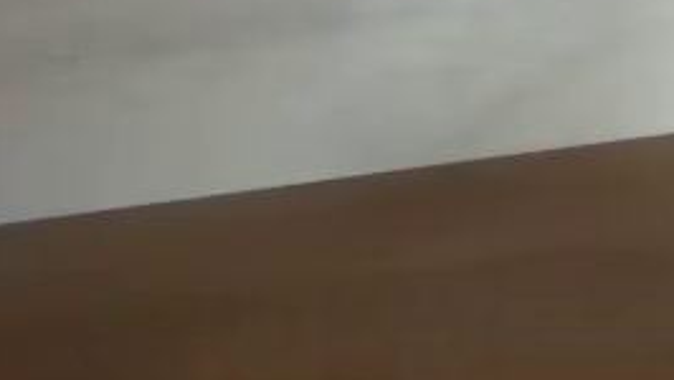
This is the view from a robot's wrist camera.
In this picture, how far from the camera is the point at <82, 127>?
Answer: Approx. 71.1 centimeters.
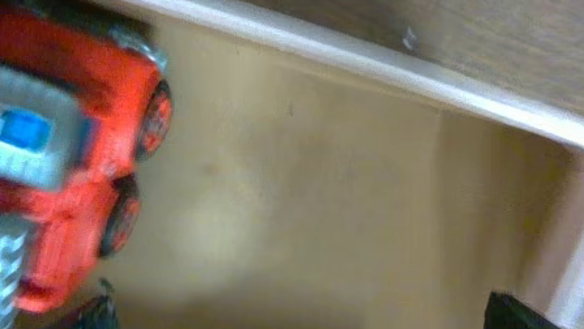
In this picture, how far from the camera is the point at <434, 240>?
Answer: Approx. 20.3 centimeters.
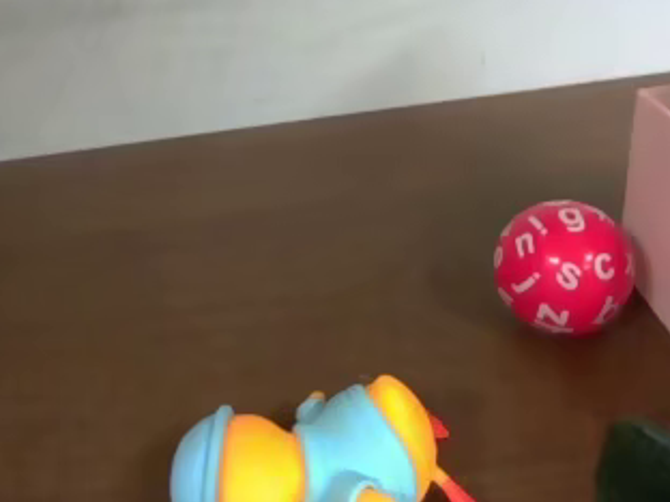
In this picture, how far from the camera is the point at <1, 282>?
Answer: Approx. 45.5 centimeters.
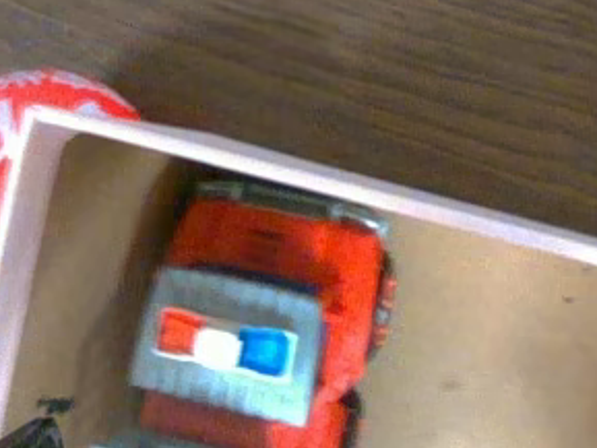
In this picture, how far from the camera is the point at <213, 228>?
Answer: Approx. 15.6 centimeters.
